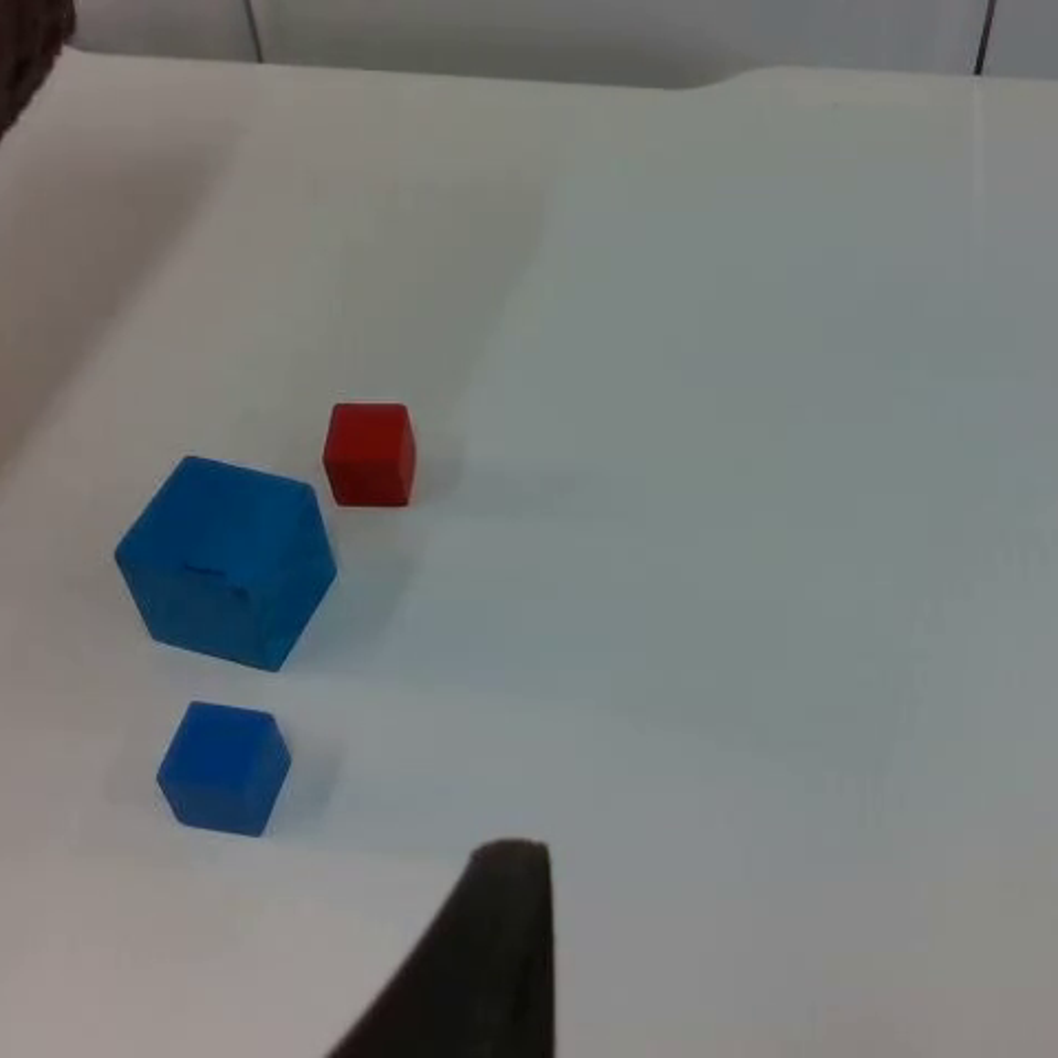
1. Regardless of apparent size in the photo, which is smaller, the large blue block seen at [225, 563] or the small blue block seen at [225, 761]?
The small blue block
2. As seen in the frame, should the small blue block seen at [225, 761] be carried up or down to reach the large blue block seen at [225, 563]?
Up
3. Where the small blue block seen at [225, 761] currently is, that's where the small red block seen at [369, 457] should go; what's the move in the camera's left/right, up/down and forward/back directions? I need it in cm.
2.9 cm left, then 10.4 cm down, then 9.0 cm back
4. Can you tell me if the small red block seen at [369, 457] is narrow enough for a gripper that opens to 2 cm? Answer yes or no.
No
